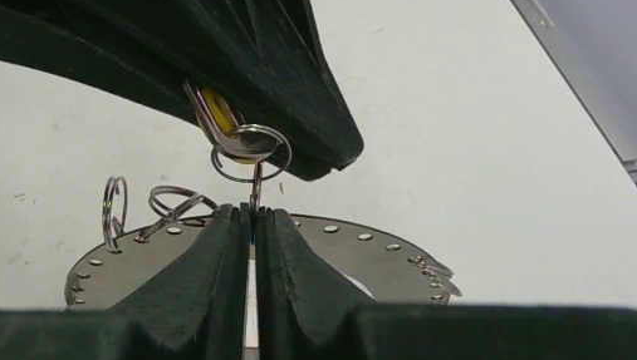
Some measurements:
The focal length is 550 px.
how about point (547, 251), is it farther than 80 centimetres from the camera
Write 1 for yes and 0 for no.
0
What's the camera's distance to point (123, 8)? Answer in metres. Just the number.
0.103
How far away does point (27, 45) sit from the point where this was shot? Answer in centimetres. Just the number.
10.8
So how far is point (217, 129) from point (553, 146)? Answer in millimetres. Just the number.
541
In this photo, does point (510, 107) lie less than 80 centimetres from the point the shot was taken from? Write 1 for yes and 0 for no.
1
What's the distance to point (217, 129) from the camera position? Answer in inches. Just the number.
4.8
